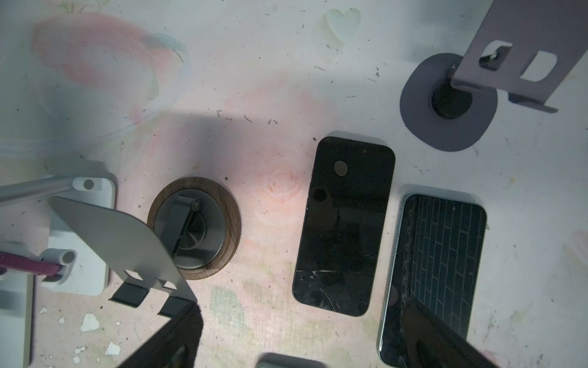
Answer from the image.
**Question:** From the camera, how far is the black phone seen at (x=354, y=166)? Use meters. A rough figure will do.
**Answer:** Somewhere near 0.19 m.

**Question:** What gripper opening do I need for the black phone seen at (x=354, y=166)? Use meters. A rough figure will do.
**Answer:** Approximately 0.07 m.

